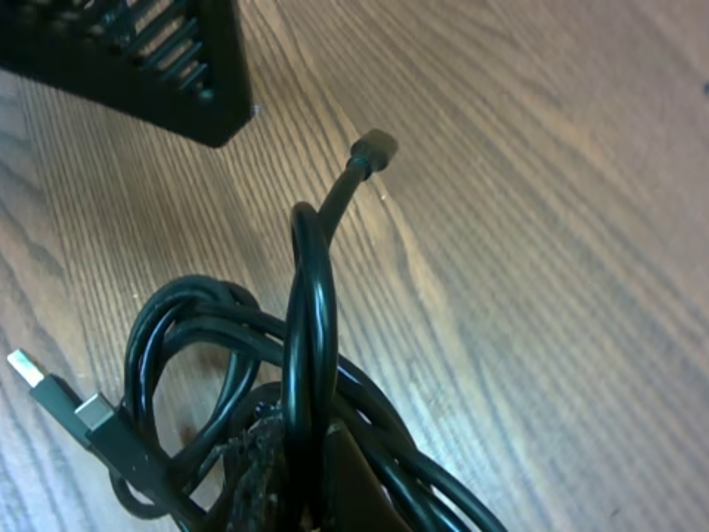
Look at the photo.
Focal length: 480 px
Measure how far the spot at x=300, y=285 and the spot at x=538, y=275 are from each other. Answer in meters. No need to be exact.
approx. 0.18 meters
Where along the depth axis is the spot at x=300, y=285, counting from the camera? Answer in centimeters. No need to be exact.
approx. 9 centimeters
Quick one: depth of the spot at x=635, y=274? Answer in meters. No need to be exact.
approx. 0.25 meters
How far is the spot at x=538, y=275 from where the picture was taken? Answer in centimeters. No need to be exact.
approx. 24 centimeters
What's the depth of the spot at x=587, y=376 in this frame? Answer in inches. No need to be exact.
approx. 9 inches
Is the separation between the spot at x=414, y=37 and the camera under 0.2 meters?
no
